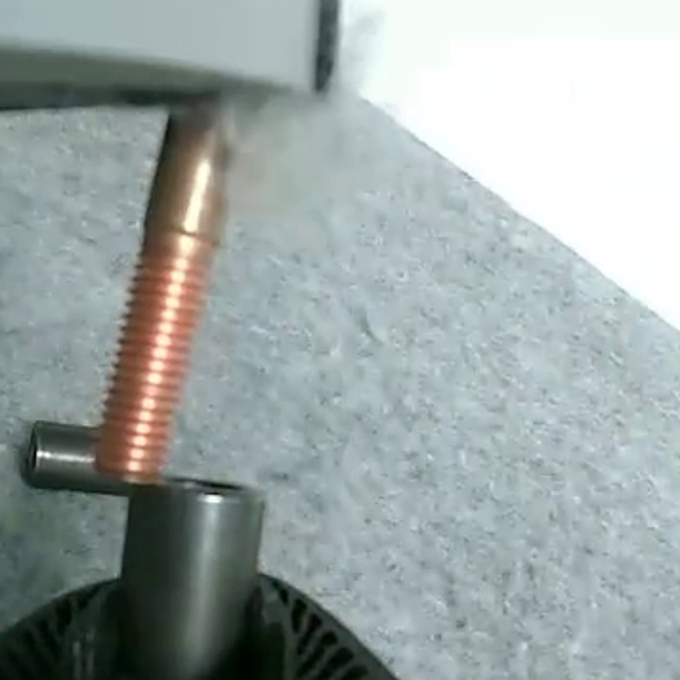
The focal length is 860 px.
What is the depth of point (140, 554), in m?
0.107
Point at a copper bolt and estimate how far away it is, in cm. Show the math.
Position in the image: (186, 207)
Opposite edges: (128, 481), (207, 107)
Size in the image = sqrt((207 - 128)^2 + (481 - 107)^2) = 382 px
Actual size: about 4.8 cm
Distance from the camera = focal length * actual size / size in the image = 860 * 4.8 / 382 = 10.8 cm
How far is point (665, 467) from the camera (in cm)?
33.3
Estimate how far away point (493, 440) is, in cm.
30.3
